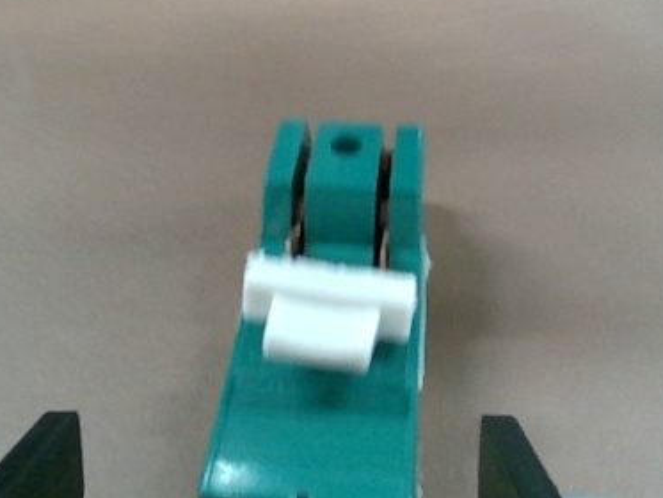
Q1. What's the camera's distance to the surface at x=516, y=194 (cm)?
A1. ~23.7 cm

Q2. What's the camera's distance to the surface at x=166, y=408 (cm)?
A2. ~18.5 cm

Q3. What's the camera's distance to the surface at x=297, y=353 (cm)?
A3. ~14.8 cm

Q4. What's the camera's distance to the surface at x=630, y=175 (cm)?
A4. ~24.2 cm

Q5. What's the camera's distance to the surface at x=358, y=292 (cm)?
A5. ~15.3 cm

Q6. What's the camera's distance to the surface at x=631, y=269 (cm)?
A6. ~21.2 cm

